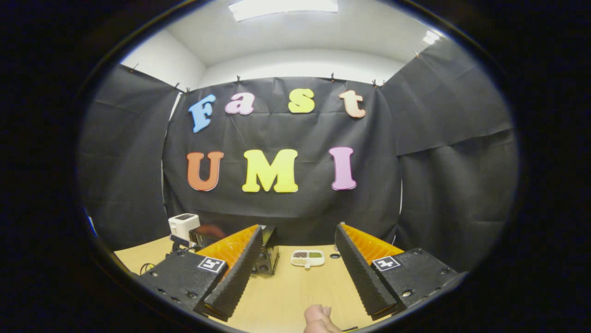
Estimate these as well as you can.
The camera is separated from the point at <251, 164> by 91.7 centimetres.
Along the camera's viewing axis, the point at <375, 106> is 95.1 centimetres out.
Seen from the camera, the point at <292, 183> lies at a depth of 90.6 centimetres.
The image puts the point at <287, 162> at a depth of 92.7 centimetres.
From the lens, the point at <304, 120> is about 96.6 centimetres away.
